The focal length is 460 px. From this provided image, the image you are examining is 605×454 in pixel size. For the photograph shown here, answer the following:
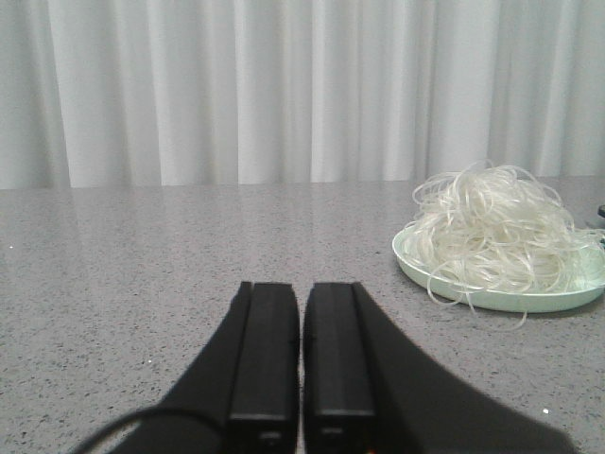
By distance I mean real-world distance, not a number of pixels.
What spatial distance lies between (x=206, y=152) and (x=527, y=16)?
1.895 ft

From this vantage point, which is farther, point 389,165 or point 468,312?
point 389,165

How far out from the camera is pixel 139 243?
1.711ft

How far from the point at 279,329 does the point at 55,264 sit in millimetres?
447

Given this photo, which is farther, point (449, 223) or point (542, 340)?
point (449, 223)

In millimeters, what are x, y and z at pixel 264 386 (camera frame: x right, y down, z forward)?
(-6, 30, 77)

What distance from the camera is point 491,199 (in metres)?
0.376

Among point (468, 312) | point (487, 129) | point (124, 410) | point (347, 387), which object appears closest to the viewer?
point (347, 387)

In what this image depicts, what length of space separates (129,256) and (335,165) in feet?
1.381

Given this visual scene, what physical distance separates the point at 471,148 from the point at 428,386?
0.783 m

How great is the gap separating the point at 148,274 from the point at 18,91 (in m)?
0.525

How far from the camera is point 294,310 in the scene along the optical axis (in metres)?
0.104

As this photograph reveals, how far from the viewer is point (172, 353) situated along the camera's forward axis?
1.020ft

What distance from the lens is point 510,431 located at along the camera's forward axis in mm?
63

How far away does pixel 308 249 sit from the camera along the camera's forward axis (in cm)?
49.1

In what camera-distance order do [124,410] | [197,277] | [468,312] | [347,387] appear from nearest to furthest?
[347,387] → [124,410] → [468,312] → [197,277]

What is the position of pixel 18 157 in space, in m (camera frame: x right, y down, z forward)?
(-0.482, -0.082, 0.792)

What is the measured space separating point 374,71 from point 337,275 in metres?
0.462

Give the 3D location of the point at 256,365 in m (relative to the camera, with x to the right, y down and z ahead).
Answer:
(-0.008, 0.028, 0.082)

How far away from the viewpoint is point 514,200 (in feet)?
1.230

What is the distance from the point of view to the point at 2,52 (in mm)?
742

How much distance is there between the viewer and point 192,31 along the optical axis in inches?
29.44

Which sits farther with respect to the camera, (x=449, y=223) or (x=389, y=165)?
(x=389, y=165)
